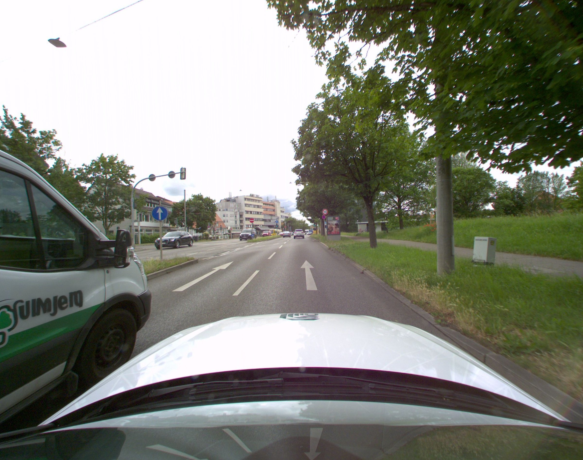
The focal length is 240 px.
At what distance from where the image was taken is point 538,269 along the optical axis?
530cm

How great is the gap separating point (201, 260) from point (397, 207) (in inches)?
1019

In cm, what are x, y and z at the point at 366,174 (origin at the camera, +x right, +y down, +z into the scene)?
(394, -291, 1225)

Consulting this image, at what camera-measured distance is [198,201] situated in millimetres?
54442

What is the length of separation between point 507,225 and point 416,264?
9604mm

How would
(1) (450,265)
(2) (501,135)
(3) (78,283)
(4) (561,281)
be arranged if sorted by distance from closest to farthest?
(3) (78,283) → (2) (501,135) → (4) (561,281) → (1) (450,265)

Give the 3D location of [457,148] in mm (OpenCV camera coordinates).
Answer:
(2254, -1097, 3128)

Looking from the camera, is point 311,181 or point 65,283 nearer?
point 65,283

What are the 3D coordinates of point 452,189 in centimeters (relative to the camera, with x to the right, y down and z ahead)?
(405, -102, 585)

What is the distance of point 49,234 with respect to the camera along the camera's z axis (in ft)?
5.41

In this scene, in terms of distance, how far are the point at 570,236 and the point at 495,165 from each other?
7.37m

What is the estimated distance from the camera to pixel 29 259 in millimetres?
1551

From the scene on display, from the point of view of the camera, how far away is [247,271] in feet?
26.3

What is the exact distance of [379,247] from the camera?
11.1 m

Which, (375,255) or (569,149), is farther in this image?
(375,255)

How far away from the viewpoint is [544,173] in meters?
46.4

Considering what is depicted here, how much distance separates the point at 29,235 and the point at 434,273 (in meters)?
6.31

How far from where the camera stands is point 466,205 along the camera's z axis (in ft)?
138

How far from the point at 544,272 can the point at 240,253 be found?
12.6 m

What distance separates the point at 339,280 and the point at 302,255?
18.4 feet

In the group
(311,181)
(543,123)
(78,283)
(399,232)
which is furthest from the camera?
(399,232)

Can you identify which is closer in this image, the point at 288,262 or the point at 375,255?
the point at 375,255

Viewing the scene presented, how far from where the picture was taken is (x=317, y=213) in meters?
36.2
